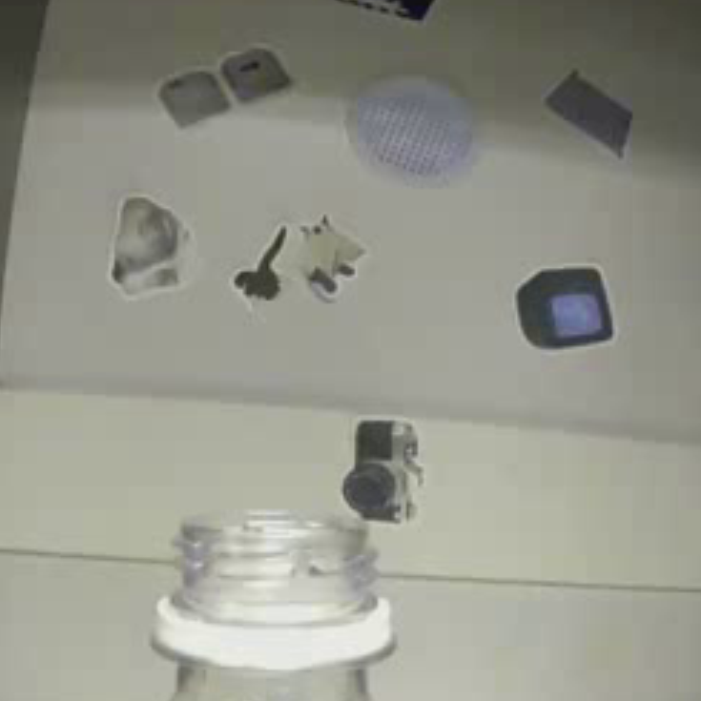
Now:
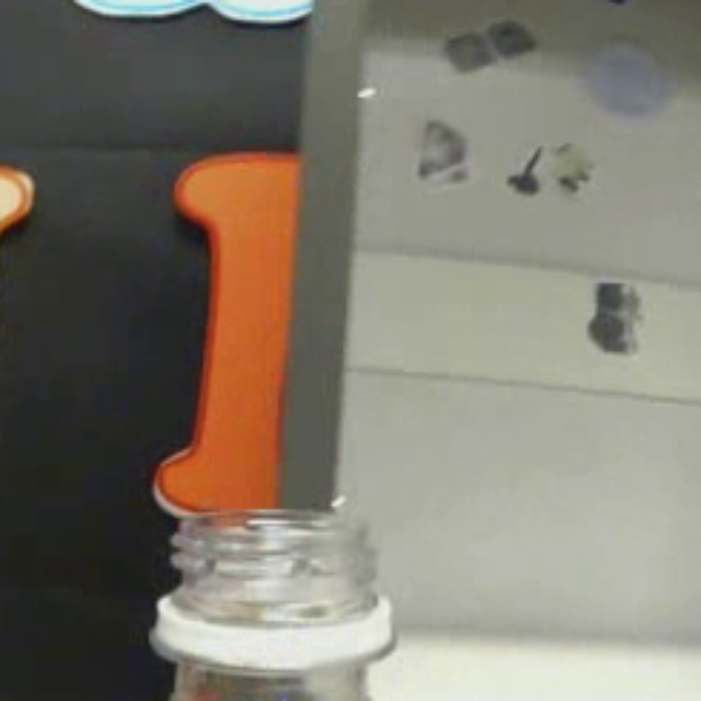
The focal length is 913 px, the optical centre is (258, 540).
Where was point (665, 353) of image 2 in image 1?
[452, 514]
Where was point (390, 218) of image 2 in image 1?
[68, 341]
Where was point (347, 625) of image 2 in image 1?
moved
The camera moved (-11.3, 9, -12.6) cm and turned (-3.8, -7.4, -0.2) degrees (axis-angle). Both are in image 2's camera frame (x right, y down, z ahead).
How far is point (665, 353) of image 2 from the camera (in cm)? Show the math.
Match in image 1: (452, 514)
Lens distortion: too large to triangulate
Depth: about 51.0 cm
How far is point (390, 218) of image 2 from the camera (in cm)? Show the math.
Match in image 1: (68, 341)
Lens distortion: too large to triangulate
Depth: about 51.2 cm
